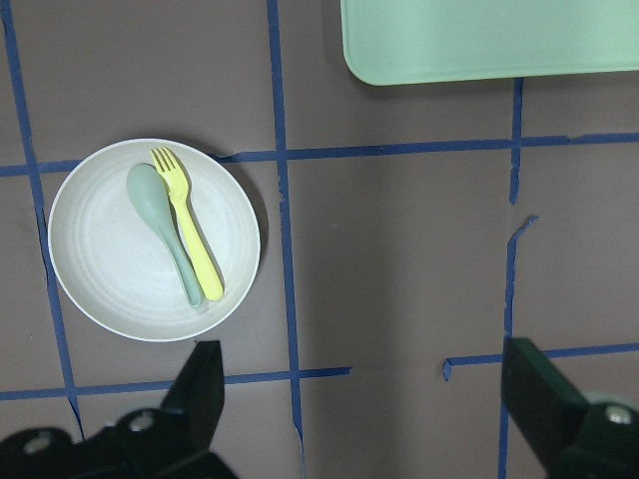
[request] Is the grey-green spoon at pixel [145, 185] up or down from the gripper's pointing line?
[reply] Up.
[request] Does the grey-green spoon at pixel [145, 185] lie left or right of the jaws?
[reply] Left.
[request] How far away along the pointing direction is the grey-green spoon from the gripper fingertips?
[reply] 11.2 inches.
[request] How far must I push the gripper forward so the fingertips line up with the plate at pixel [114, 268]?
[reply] 11.6 inches.
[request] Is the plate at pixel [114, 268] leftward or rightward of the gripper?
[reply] Left.
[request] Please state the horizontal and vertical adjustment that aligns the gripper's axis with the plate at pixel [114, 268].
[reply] 9.1 inches left and 2.2 inches down.
